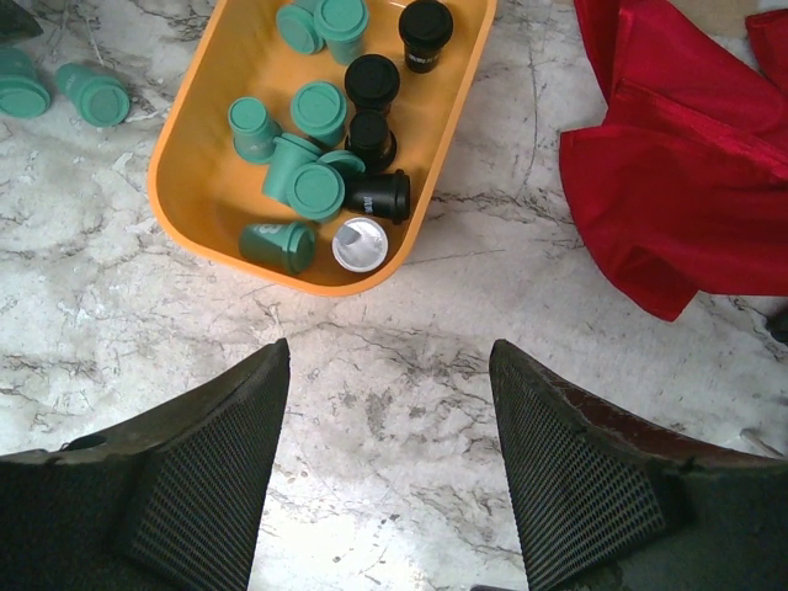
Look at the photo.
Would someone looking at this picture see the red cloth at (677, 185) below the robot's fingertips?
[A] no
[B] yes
A
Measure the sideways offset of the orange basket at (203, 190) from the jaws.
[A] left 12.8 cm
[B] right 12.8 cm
A
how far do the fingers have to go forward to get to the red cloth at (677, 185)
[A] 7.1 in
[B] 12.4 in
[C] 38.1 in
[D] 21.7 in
A
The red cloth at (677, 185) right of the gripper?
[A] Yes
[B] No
A
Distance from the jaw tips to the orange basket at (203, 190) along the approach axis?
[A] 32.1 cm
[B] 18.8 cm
B
